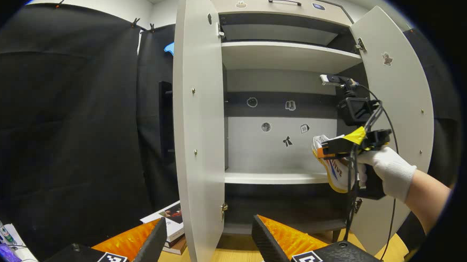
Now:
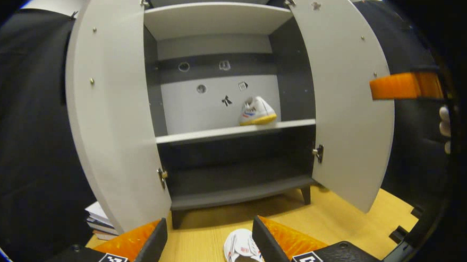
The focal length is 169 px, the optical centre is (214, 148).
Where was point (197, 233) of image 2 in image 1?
[236, 254]
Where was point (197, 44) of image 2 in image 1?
[266, 80]
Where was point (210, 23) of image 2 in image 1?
[280, 59]
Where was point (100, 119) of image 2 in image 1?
[196, 181]
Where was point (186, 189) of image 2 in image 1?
[236, 217]
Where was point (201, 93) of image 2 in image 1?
[265, 131]
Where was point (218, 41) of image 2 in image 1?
[287, 79]
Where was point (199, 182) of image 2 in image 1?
[249, 213]
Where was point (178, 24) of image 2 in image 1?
[250, 58]
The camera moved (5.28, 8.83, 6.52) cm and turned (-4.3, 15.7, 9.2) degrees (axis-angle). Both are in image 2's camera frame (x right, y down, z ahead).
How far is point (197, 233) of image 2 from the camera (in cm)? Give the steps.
Match in image 1: (236, 254)
Lens distortion: too large to triangulate
Depth ≈ 45.8 cm
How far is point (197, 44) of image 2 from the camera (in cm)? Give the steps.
Match in image 1: (266, 80)
Lens distortion: too large to triangulate
Depth ≈ 54.0 cm
